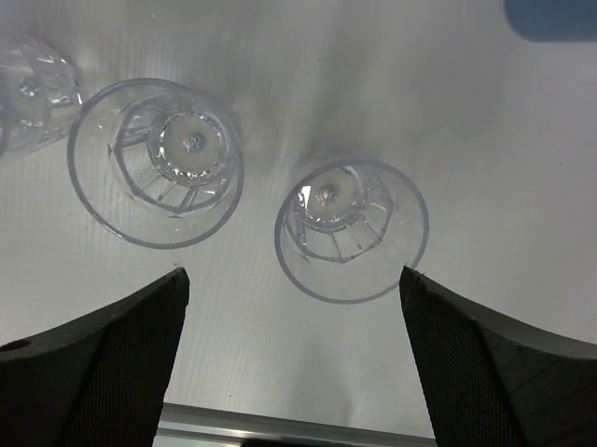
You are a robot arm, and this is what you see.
- I want to know how far the point at (x=185, y=185) is from the camera.
- around 10.5in
- Say the depth of the point at (x=285, y=199).
- around 10.9in
- Range to the point at (x=68, y=212)?
- around 10.5in
- Distance, the point at (x=185, y=185) to the point at (x=242, y=167)?
- around 1.8in
- What's the depth to the point at (x=242, y=167)?
- around 10.4in
- The point at (x=73, y=230) — depth?
- around 10.7in
- Where along the depth axis is the point at (x=563, y=63), counting from the camera?
- around 10.1in
- Not the pixel distance, the real one: how far is the point at (x=563, y=63) from the point at (x=73, y=230)?
- around 14.9in
